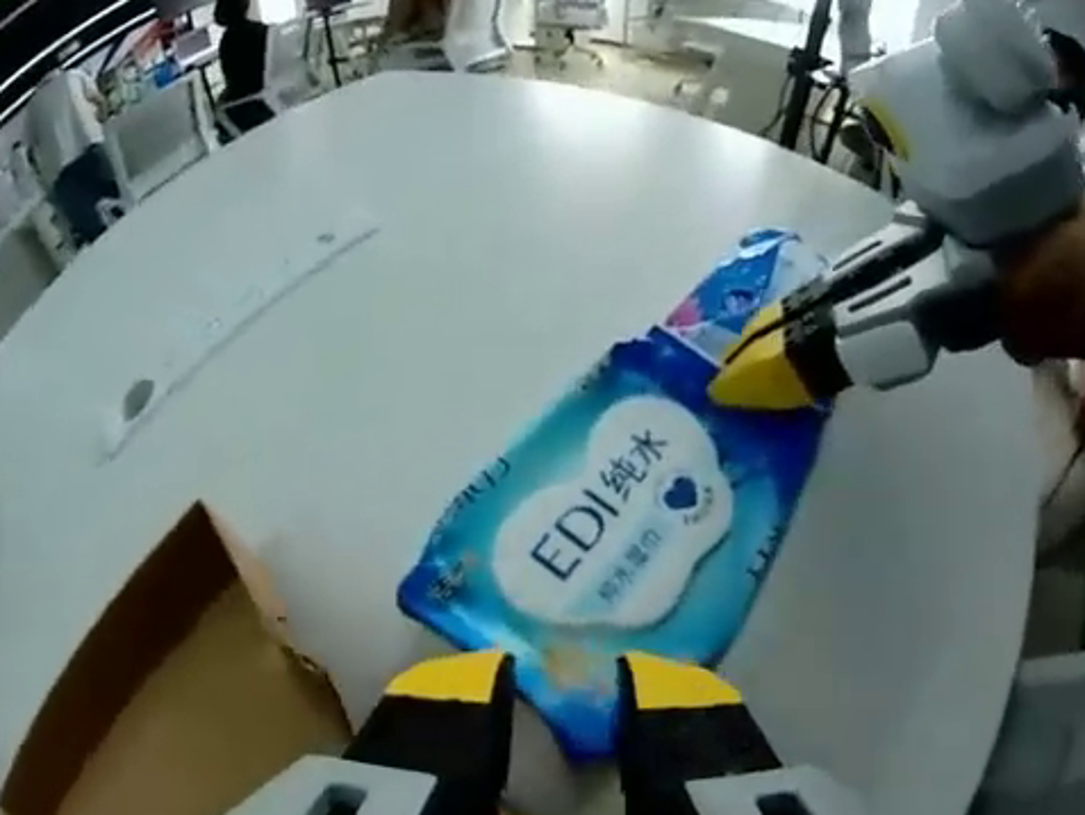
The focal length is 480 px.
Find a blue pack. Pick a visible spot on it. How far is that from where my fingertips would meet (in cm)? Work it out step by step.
Where the fingertips would meet: pixel (557, 615), depth ≈ 12.4 cm
Blue pack: pixel (624, 529), depth ≈ 18.5 cm
Ahead = object depth - fingertip depth = 18.5 - 12.4 = 6.1 cm
Right of the fingertips ≈ 2.5 cm
Down from the fingertips ≈ -1.2 cm
Total distance = sqrt(ahead^2 + right^2 + down^2) = sqrt(6.1^2 + 2.5^2 + (-1.2)^2) = 6.7 cm
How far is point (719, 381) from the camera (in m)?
0.20
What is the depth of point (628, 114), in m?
0.52
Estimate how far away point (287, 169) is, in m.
0.47
